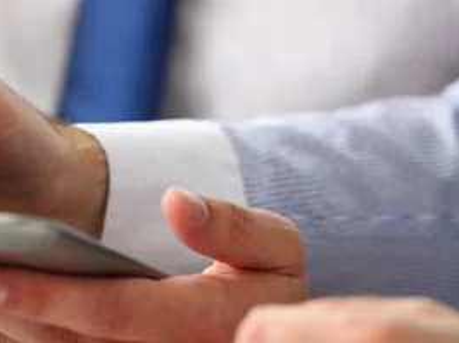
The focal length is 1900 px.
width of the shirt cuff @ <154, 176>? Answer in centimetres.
6.6 centimetres
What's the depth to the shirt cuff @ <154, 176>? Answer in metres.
0.863 metres
